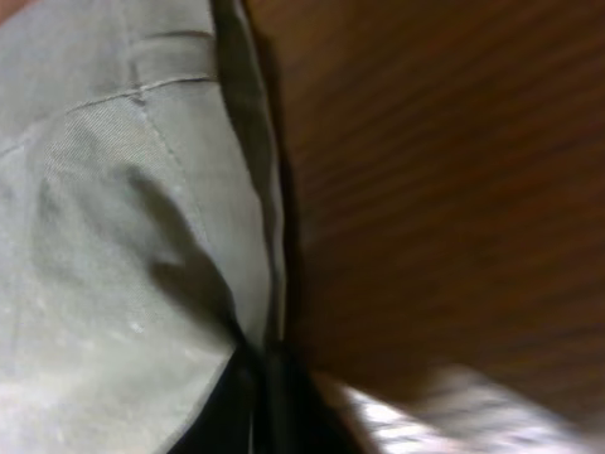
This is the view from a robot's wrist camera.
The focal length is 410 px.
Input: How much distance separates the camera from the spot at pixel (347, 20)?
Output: 0.081 meters
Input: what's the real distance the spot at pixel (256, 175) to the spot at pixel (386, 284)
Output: 0.037 meters
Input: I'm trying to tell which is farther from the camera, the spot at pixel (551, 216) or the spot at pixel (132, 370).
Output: The spot at pixel (132, 370)
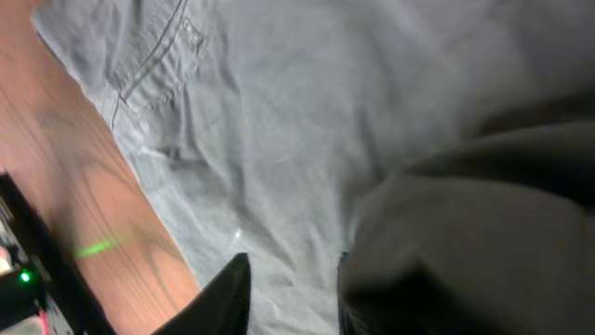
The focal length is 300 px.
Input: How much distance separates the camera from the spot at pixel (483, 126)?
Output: 0.090 meters
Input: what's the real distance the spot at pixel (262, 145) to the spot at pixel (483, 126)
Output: 0.086 meters
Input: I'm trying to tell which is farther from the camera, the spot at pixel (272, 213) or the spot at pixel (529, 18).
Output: The spot at pixel (272, 213)
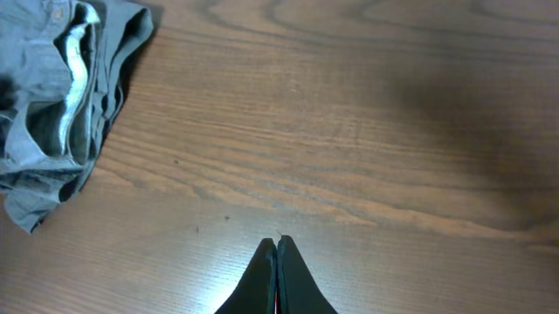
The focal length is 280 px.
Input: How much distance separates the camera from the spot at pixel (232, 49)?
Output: 0.358 meters
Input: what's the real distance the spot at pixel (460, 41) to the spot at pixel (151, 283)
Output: 0.444 meters
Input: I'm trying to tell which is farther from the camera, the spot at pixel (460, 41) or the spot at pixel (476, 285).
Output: The spot at pixel (460, 41)
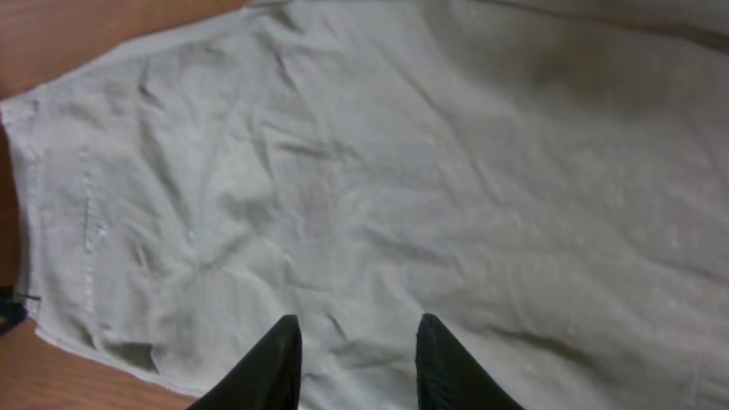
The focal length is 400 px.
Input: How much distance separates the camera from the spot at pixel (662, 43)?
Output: 0.194 meters
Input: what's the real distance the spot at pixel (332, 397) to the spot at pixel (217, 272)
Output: 0.122 meters
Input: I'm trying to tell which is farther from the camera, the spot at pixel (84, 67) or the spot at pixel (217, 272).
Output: The spot at pixel (84, 67)
